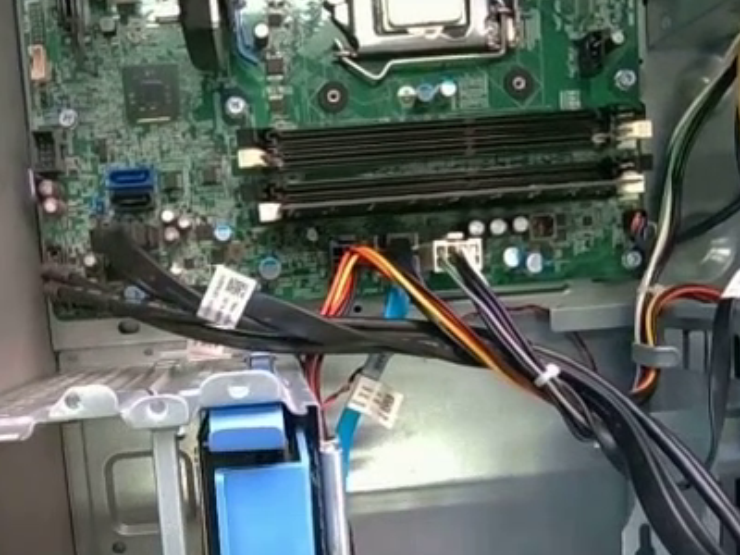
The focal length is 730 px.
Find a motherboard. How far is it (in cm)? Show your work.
Pixel: (265, 91)
Endpoints: (28, 107), (641, 107)
Apparent span = 641 - 28 = 613 px
Actual span ≈ 24.0 cm
Depth = focal length × actual span / apparent span = 730 × 24.0 / 613 = 28.6 cm
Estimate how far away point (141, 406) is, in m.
0.158
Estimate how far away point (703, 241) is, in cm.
30.9
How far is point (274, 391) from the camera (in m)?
0.159
